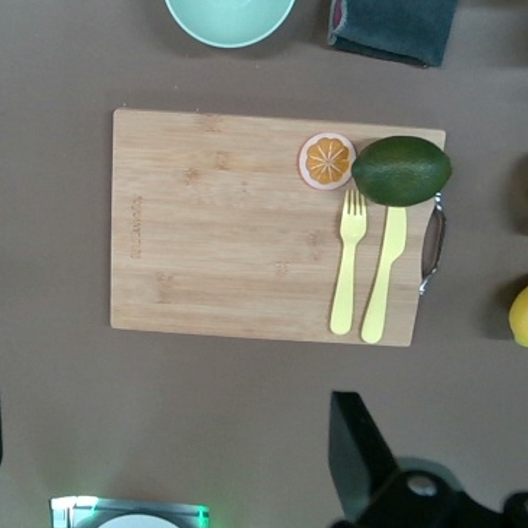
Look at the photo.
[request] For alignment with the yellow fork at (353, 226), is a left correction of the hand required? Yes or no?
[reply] no
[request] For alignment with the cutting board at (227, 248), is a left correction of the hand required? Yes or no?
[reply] no
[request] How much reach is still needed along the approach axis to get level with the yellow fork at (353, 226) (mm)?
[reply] ~400mm
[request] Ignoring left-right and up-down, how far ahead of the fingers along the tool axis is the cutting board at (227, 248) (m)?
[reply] ~0.418m
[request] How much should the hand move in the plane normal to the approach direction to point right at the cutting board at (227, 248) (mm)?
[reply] right by 36mm and down by 38mm
